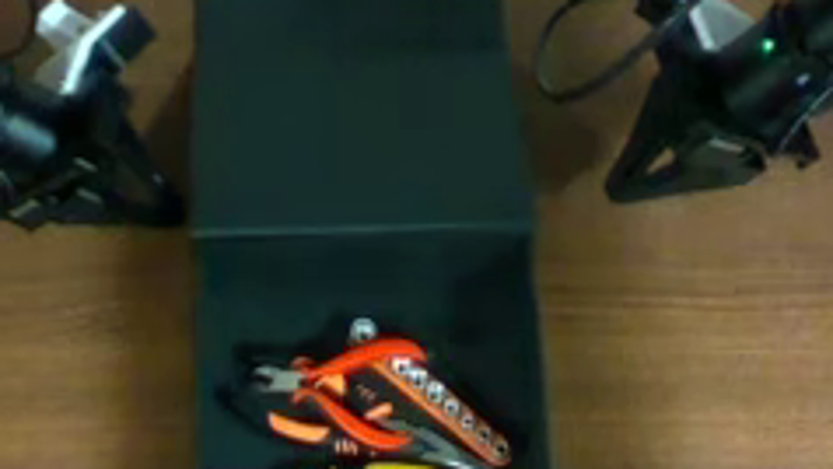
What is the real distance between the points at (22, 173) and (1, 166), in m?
0.012
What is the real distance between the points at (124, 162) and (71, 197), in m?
0.058
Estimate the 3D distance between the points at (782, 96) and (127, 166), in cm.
36.9
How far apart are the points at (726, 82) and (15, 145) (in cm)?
38.3
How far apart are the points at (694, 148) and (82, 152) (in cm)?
32.5
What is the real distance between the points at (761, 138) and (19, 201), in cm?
40.9
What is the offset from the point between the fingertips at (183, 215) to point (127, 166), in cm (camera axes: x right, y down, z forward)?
-3.2, -2.8, -1.3
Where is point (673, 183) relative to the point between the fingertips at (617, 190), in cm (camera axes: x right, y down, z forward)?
2.3, -0.2, -4.2
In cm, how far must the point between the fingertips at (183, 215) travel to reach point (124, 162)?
4.8
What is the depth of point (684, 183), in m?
0.892
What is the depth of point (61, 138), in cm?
88.0
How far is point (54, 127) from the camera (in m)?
0.878
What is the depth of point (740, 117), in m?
0.851
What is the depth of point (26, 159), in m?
0.876
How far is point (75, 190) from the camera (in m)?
0.891
